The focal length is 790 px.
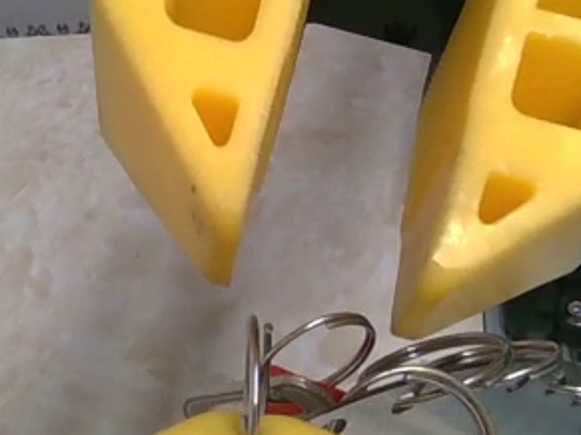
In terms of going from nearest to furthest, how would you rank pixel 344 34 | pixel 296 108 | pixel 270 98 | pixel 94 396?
pixel 270 98 < pixel 94 396 < pixel 296 108 < pixel 344 34

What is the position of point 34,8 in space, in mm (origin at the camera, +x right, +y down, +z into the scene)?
(-269, -220, 801)

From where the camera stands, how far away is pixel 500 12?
0.09 metres

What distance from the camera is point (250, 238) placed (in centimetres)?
50.2

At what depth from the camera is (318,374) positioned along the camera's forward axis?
1.385 feet

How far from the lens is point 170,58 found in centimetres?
8.5

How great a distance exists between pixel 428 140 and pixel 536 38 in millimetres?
31

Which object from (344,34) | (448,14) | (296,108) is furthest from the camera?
(344,34)

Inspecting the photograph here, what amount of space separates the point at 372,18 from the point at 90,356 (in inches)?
13.54

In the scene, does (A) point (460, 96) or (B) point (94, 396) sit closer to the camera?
(A) point (460, 96)

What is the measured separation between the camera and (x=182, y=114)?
84 millimetres

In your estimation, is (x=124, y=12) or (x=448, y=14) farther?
(x=448, y=14)

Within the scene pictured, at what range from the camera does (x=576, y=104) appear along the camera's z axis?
0.311 feet

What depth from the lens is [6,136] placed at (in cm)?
61.8

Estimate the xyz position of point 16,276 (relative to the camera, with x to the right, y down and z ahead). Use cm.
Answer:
(-17.7, 3.8, 50.0)

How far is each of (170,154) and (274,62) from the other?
0.050 ft

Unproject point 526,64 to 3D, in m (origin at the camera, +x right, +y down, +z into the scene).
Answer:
(0.027, -0.018, 0.092)

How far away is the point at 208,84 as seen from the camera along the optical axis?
0.279ft

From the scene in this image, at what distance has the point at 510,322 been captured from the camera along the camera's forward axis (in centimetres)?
42.8

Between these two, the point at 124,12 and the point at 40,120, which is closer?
the point at 124,12

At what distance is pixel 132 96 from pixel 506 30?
4.3cm

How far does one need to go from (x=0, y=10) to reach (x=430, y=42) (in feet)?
2.49

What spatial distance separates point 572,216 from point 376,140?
18.75 inches
